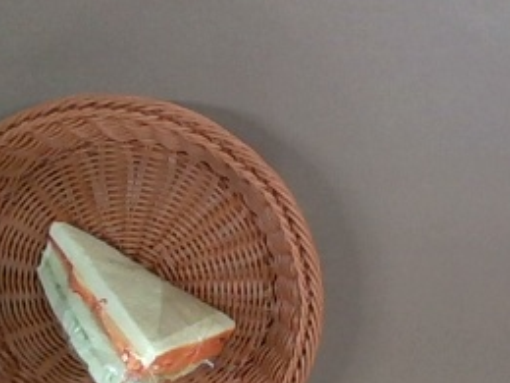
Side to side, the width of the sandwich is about 7.9 cm.
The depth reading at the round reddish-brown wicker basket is 56.5 cm.
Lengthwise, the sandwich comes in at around 12.9 cm.
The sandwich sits 48.4 cm from the camera.
